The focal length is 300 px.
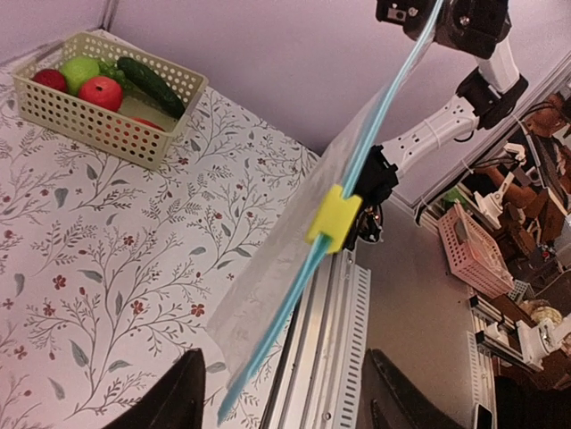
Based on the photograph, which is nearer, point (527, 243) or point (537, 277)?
point (527, 243)

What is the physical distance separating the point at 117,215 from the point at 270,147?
35.9 centimetres

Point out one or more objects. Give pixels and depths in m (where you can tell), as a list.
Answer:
- yellow slider [335,217]
- bright green apple [78,70]: 0.384 m
- round red fruit [101,92]: 0.384 m
- dark green cucumber [152,82]: 0.481 m
- cream basket [134,134]: 0.379 m

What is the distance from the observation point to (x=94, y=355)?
0.25m

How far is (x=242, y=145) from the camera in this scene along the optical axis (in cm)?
59.0

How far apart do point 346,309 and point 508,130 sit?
592 millimetres

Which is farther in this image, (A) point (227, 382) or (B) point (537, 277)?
(B) point (537, 277)

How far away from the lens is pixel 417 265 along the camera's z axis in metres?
0.65

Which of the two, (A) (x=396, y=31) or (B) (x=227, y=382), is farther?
(A) (x=396, y=31)

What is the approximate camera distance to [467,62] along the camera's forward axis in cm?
55.6

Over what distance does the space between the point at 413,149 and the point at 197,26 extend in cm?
57.2

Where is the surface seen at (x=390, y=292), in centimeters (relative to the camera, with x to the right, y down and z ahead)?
(20.4, 15.7, 54.0)

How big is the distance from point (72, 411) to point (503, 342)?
3.228ft

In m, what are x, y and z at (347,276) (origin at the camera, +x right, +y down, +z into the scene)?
(0.112, 0.114, 0.509)

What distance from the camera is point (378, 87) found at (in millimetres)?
640

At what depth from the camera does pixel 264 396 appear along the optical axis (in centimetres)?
31.5

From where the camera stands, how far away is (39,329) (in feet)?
0.75

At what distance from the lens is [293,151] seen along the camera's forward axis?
26.30 inches
